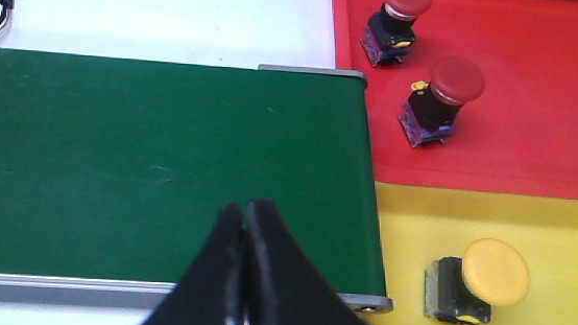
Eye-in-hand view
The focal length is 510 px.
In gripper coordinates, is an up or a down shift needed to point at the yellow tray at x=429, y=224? Down.
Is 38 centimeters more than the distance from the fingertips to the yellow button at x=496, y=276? Yes.
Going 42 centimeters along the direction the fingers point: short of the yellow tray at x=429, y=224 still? No.
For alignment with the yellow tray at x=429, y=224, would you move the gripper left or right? right
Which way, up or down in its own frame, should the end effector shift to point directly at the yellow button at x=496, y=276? Down.
